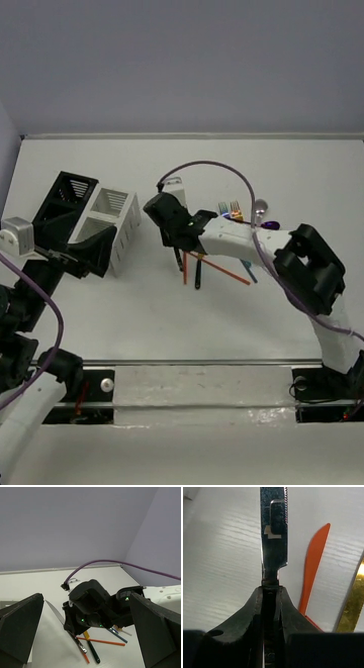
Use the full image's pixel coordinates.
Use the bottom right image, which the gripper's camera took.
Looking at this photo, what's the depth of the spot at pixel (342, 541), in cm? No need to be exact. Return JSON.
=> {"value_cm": 20}
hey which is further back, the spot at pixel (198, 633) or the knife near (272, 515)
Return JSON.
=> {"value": "knife near (272, 515)"}
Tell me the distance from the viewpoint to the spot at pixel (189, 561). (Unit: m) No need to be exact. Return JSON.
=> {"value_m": 0.21}
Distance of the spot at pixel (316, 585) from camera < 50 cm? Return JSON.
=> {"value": true}
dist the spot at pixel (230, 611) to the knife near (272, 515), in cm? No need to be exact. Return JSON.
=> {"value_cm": 12}
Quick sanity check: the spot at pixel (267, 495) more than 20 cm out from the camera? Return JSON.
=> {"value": false}
